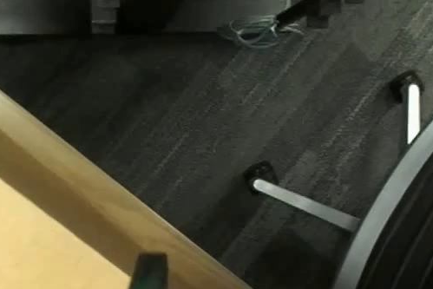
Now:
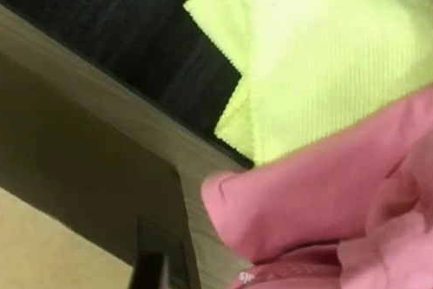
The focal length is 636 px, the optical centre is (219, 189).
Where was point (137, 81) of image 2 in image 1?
hidden
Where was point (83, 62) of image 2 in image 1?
[241, 282]
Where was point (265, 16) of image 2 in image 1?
out of view
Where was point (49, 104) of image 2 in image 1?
out of view
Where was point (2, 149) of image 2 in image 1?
out of view
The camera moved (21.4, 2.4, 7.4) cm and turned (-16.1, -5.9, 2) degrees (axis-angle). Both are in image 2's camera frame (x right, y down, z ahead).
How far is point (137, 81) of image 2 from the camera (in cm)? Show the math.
Match in image 1: hidden, so can't triangulate
Depth ≈ 133.5 cm
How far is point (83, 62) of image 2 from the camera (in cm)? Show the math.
Match in image 1: (241, 282)
Lens distortion: small
With the camera's turn undone = (241, 282) rotated by (16.1, 5.9, -2) degrees = (308, 100)
Shift in x = 308 − 83 = 225 px
Pixels from centre = 308 − 219 = 89 px
Depth = (focal length × move right − pixels from centre × move ahead) ÷ shift = (636 × 21.4 − 89 × 7.4) ÷ 225 = (13610.4 − 658.6) ÷ 225 = 12951.8 ÷ 225 = 57.6 cm
